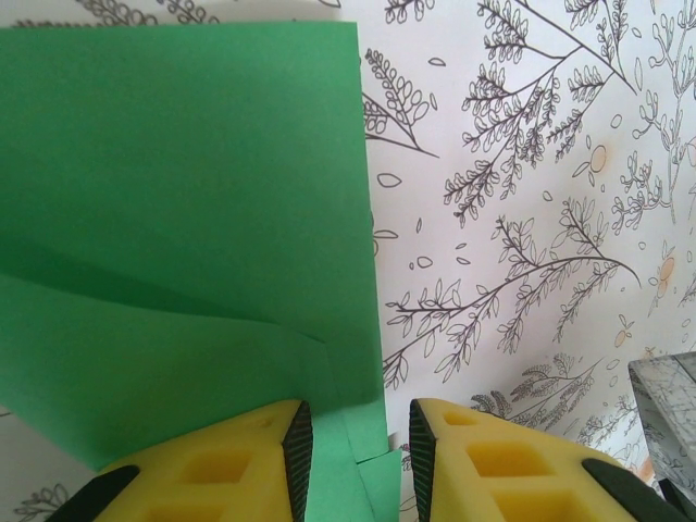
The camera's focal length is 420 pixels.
<question>I want to know how far the spot at pixel column 461, row 349 is from the camera. A rough figure will do.</question>
<answer>5 inches</answer>
<question>I want to know how far the spot at pixel column 66, row 220 is from the camera. A rough figure will do.</question>
<answer>2 inches</answer>
<question>I want to know how far the spot at pixel column 344, row 182 is from the camera. A rough figure will do.</question>
<answer>3 inches</answer>
<question>I want to know how far the spot at pixel column 554, row 251 is from the camera. A rough figure will do.</question>
<answer>5 inches</answer>
<question>I want to know how far the spot at pixel column 337, row 299 is from the camera. A rough figure will do.</question>
<answer>3 inches</answer>
